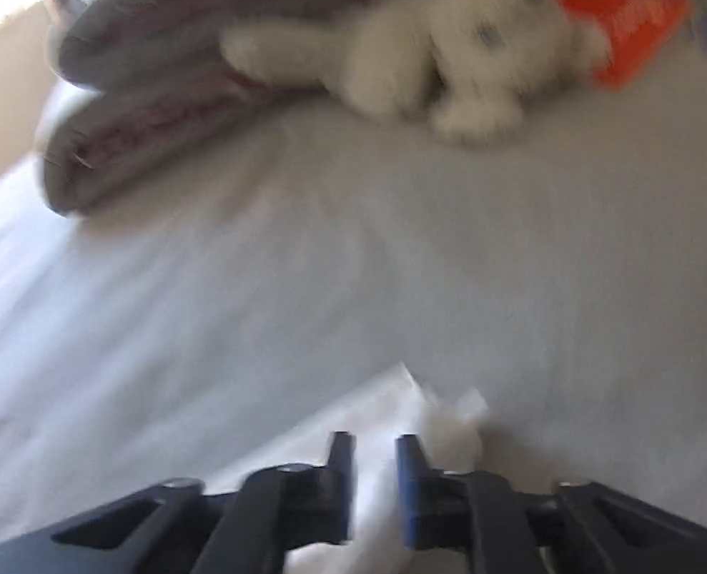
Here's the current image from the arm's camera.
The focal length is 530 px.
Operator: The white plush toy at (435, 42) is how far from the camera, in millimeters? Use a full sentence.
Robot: From the viewpoint of this photo, the white plush toy at (435, 42) is 404mm away.
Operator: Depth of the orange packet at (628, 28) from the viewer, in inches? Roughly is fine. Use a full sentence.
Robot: Relative to the camera, the orange packet at (628, 28) sits at a depth of 15in.
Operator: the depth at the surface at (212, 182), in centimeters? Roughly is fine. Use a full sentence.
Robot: The surface at (212, 182) has a depth from the camera of 48cm.
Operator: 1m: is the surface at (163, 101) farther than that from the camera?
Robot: no
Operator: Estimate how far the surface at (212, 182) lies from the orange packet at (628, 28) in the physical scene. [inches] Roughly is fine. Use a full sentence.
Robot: As the crow flies, the orange packet at (628, 28) to the surface at (212, 182) is 16in.
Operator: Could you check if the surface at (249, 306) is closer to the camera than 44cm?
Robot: yes
